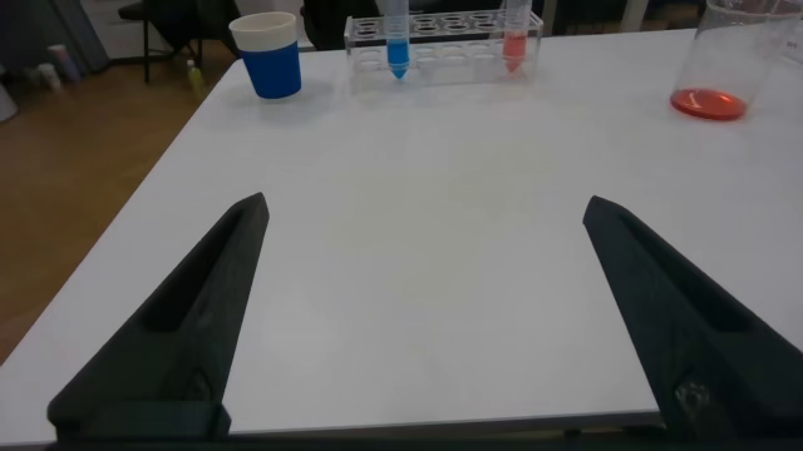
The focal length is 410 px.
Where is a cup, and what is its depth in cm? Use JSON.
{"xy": [264, 31], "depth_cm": 44.2}
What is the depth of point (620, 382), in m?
0.23
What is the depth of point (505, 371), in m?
0.23
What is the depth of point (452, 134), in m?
0.43
